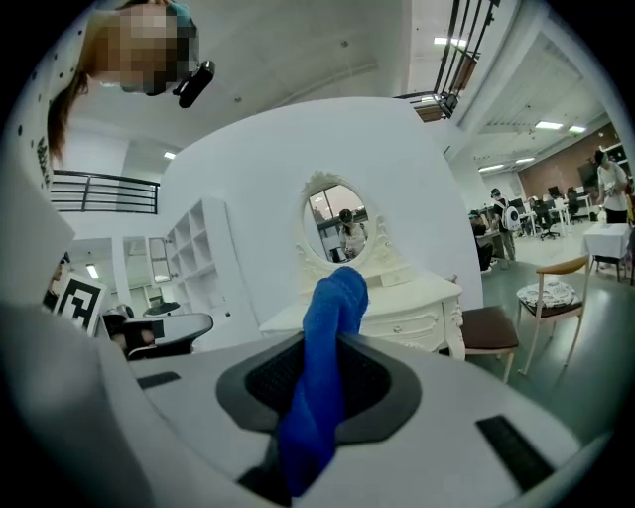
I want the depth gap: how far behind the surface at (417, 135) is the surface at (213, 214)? roughly 16.8 inches
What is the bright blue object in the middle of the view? It is a blue cloth, bunched into a long shape.
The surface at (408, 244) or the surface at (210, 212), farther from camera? the surface at (210, 212)
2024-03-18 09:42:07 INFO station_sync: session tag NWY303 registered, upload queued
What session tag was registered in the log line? NWY303
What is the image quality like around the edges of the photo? Dark corners and fisheye distortion
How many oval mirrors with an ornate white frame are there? There is one oval mirror with an ornate white frame.
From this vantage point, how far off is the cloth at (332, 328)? roughly 3.8 inches
